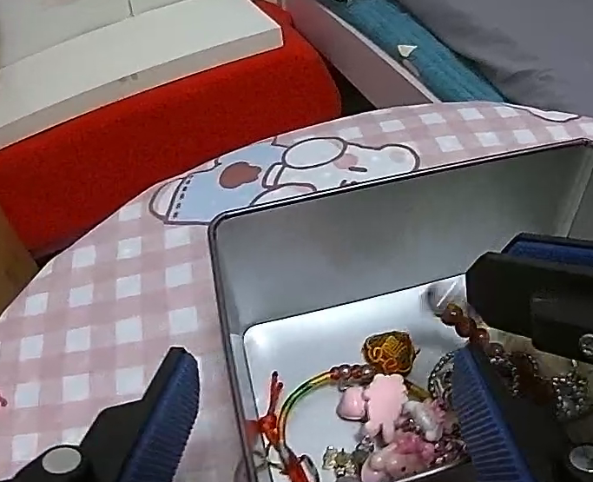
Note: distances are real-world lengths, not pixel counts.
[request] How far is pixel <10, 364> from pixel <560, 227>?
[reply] 24.4 cm
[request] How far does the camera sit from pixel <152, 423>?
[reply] 9.2 cm
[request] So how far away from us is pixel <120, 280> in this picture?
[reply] 23.6 cm
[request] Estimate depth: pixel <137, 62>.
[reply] 101.0 cm
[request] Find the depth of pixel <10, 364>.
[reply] 21.0 cm
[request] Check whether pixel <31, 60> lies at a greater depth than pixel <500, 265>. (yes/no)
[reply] yes
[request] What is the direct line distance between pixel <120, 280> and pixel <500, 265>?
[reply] 17.7 cm
